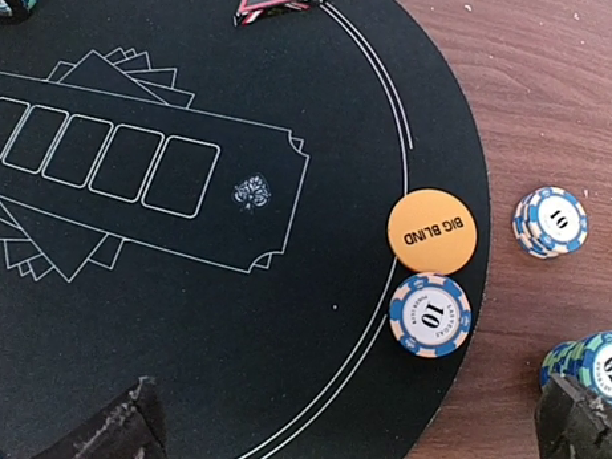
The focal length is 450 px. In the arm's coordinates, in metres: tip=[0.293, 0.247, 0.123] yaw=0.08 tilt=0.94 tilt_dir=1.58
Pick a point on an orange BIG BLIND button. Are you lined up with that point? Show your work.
Orange BIG BLIND button: pixel (432, 234)
Where the gripper would land if lowered vertically: (332, 410)
Gap right in the image ≈ 0.052 m
Gap up in the image ≈ 0.089 m
Image right, in the arm's axes = (cos(yaw), sin(yaw)) = (cos(0.08), sin(0.08)) = (0.997, 0.080)
Image up, in the arm's axes = (-sin(yaw), cos(yaw)) = (-0.080, 0.997)
Move = gap right × image right + gap up × image up = 0.052 × (0.997, 0.080) + 0.089 × (-0.080, 0.997) = (0.045, 0.093) m
Goal = tip + move = (0.293, 0.247) + (0.045, 0.093) = (0.338, 0.340) m
Distance to move = √(0.045² + 0.093²) = 0.103 m
Lined up (within 0.02 m)? 0.103 ≥ 0.02, so no
